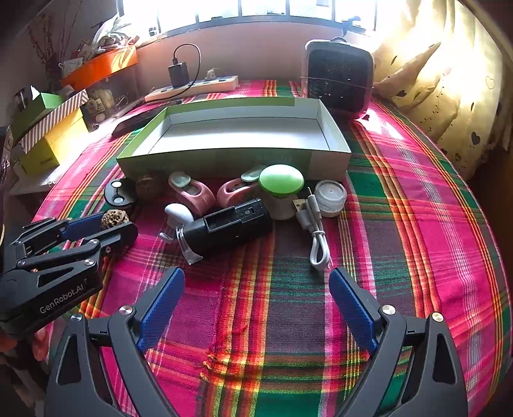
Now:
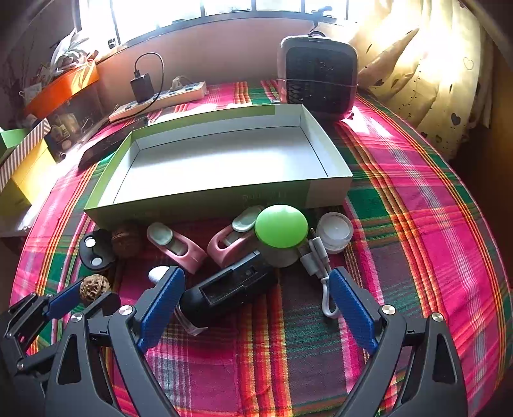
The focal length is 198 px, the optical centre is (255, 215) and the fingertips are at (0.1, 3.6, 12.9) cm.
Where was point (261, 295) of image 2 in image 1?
[256, 240]
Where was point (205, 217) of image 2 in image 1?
[219, 176]
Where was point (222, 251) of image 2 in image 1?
[229, 194]
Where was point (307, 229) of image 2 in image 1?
[303, 183]
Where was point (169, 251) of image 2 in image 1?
[185, 192]
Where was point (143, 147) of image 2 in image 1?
[175, 122]
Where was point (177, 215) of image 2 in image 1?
[196, 171]
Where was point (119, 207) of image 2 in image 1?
[148, 157]
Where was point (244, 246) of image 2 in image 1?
[248, 195]
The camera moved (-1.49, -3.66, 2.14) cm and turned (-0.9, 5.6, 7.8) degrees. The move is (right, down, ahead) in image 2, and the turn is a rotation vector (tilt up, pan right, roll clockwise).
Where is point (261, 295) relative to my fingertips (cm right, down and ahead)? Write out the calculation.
Match in image 1: (256, 240)
Lens distortion: too large to triangulate
Depth by eye ≈ 12.3 cm
Right of the camera ≈ 0.4 cm
Down from the camera ≈ 5.3 cm
From the fingertips = (right, down, depth) - fingertips = (0.4, 5.3, 12.3) - (0.1, 3.6, 12.9) = (0.3, 1.7, -0.6) cm
Between the fingers? maybe
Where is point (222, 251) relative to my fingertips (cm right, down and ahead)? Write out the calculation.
Match in image 1: (229, 194)
Lens distortion: small
With the camera's turn undone = (229, 194) rotated by (0.9, -5.6, -7.8) degrees = (206, 196)
Parallax in y = 196 - 251 = -55 px
Pixels from centre = 196 - 215 = -19 px
Depth = (focal length * move down - pixels from centre * move ahead) / parallax = (198 * (-3.66) - (-19) * 2.14) / (-55) = (-724.68 - (-40.66)) / (-55) = -684.02 / (-55) = 12.4 cm
Right of the camera = (x - centre x) * depth / focal length = (222 - 255) * 12.4 / 198 = -2.1 cm
Down from the camera = (y - centre y) * depth / focal length = (251 - 215) * 12.4 / 198 = 2.3 cm
From the fingertips = (right, down, depth) - fingertips = (-2.1, 2.3, 12.4) - (0.1, 3.6, 12.9) = (-2.2, -1.3, -0.5) cm
Between the fingers? maybe
